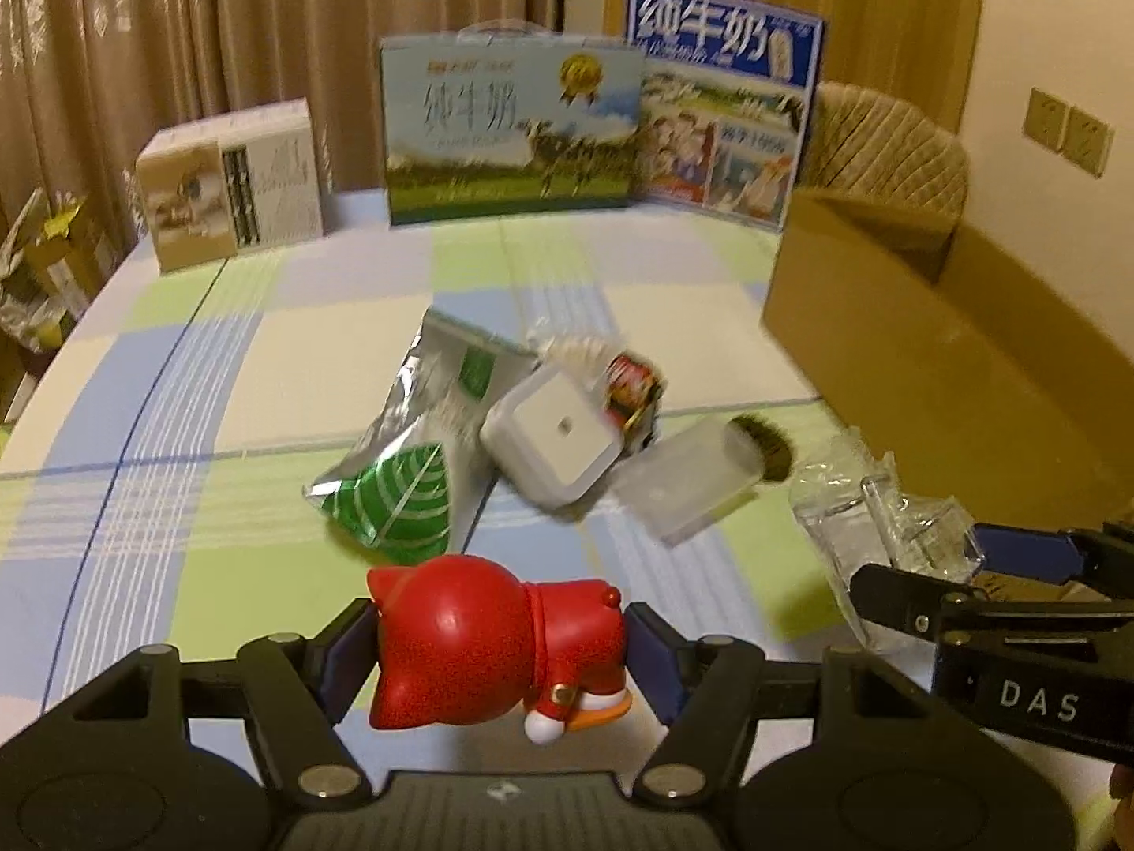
Q: Sharing only one half of the picture, right or left, which half would mostly leave out the cardboard box at (230, 184)?
A: right
Q: Which half of the picture (right or left) would you mask so that the cardboard box at (230, 184) stays visible?
A: right
